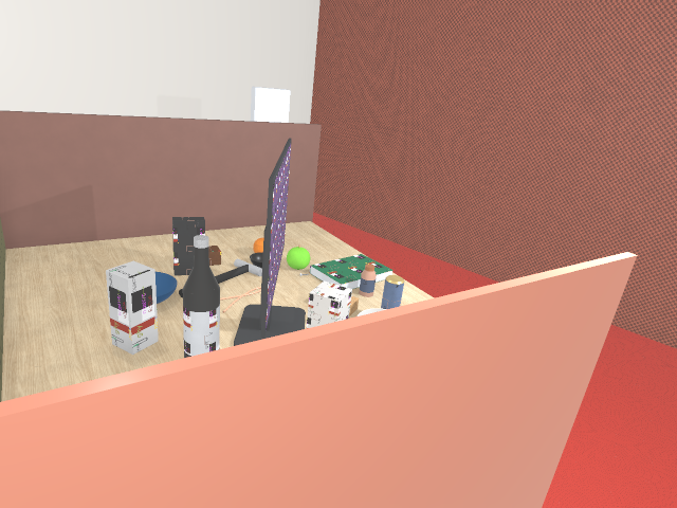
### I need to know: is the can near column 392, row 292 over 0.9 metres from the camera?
yes

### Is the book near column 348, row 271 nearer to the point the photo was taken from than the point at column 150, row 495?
no

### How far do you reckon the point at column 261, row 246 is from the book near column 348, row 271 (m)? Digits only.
0.32

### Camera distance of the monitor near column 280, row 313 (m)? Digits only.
1.25

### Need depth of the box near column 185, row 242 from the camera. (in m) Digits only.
1.39

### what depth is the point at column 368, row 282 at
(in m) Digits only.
1.40

